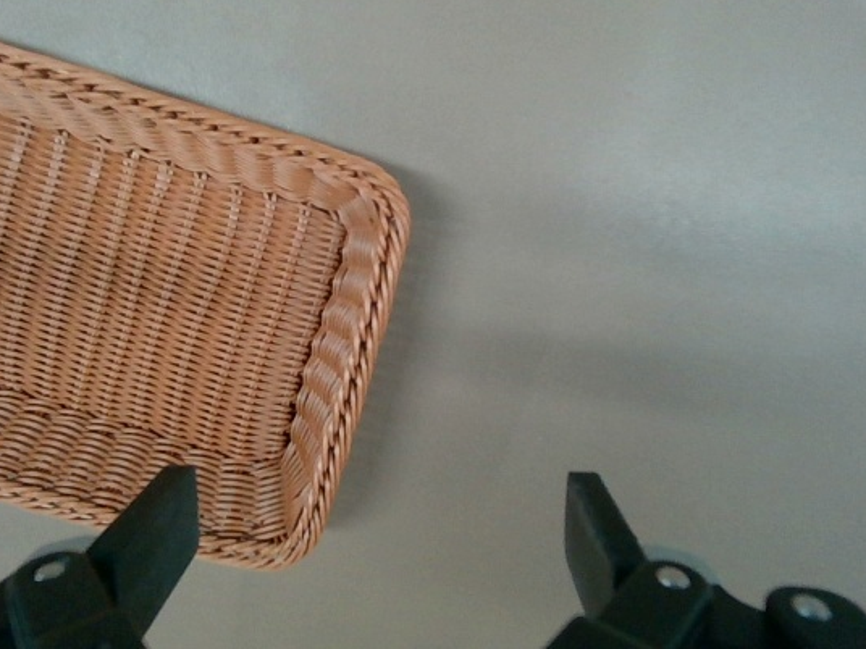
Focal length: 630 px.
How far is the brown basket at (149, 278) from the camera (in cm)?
35.9
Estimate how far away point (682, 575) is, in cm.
10.4
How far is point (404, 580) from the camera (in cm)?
43.3
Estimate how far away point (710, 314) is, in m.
0.409
